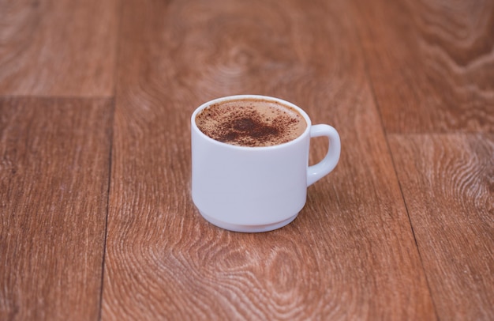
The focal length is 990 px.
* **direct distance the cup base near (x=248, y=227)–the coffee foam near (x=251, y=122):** 7.0 cm
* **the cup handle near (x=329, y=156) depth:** 68.3 cm
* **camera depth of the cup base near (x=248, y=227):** 66.1 cm
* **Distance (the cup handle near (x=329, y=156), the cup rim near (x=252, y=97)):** 6.8 cm
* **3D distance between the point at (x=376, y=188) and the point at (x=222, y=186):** 13.5 cm
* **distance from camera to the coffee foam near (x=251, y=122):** 66.6 cm
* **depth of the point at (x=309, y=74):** 90.2 cm
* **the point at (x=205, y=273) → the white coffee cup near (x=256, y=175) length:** 6.9 cm
